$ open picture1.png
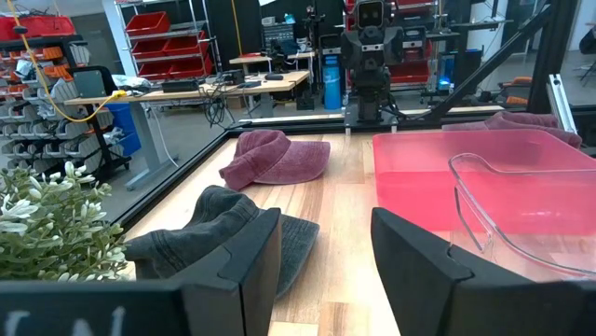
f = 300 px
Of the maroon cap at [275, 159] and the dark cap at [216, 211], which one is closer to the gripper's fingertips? dark cap
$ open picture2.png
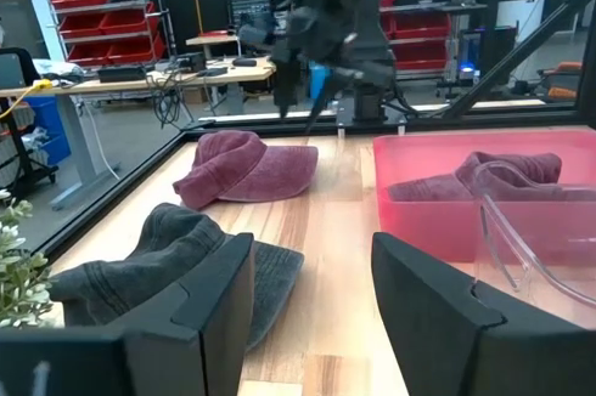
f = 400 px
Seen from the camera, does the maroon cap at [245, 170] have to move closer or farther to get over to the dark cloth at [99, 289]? closer
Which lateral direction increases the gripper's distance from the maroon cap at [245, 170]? right
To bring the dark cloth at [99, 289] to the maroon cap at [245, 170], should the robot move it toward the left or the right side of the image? right
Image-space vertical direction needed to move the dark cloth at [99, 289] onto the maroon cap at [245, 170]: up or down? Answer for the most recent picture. up
